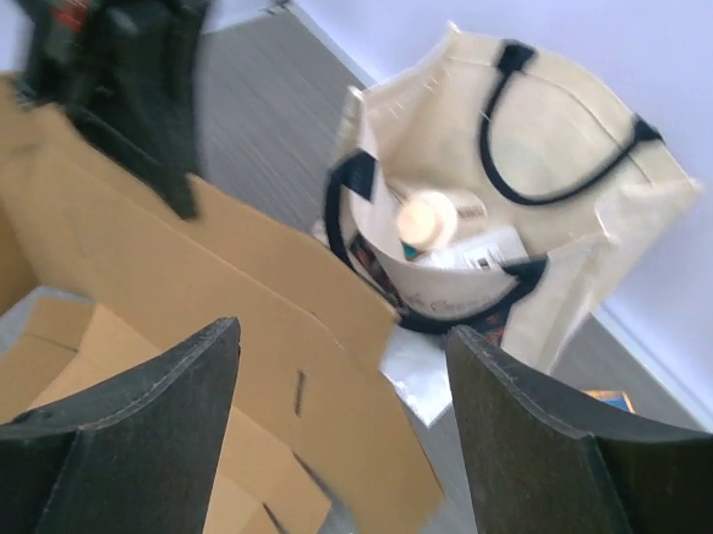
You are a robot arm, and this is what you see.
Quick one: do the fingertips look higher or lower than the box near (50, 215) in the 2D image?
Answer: Lower.
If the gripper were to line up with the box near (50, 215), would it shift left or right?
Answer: Left.
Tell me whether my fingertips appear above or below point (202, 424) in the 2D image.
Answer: Above.
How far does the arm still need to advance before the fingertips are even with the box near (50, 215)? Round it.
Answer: 0.20 meters.
